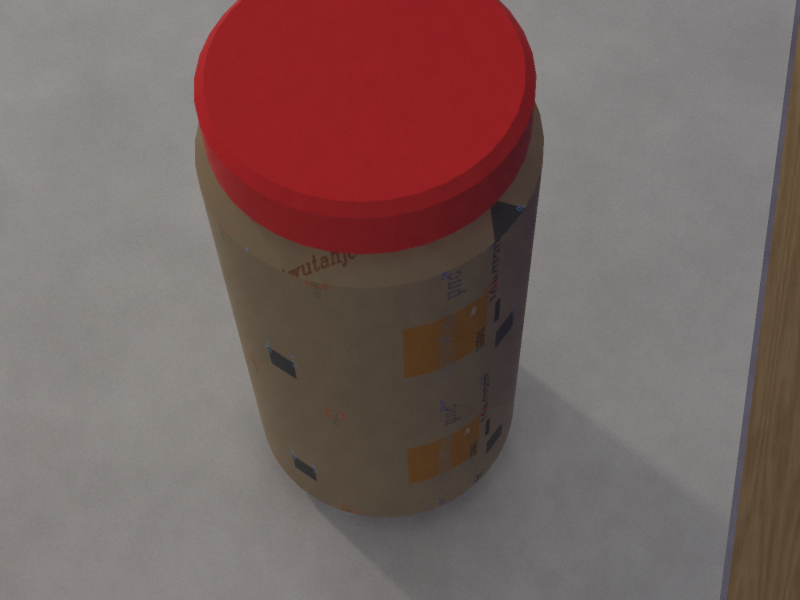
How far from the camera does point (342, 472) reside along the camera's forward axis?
0.306m

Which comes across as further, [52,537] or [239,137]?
[52,537]

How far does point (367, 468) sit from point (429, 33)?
11.0 cm

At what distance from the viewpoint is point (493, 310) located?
10.18 inches

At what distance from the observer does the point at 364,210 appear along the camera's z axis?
0.217m

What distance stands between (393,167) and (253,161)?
0.024 meters

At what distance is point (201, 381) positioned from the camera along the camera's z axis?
0.354 meters

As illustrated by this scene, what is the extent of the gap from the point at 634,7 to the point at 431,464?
189 mm

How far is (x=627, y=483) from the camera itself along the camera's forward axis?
336 millimetres

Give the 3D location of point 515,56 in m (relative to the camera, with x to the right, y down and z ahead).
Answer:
(0.021, -0.043, 0.232)

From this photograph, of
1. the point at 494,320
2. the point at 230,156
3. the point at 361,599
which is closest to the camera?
the point at 230,156

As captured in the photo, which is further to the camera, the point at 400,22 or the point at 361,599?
the point at 361,599

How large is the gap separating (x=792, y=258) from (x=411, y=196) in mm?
1171

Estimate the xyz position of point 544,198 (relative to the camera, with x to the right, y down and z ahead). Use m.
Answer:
(0.042, -0.030, 0.383)

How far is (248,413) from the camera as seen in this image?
349mm

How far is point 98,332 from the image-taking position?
36.3cm

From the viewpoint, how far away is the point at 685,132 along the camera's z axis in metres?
0.394
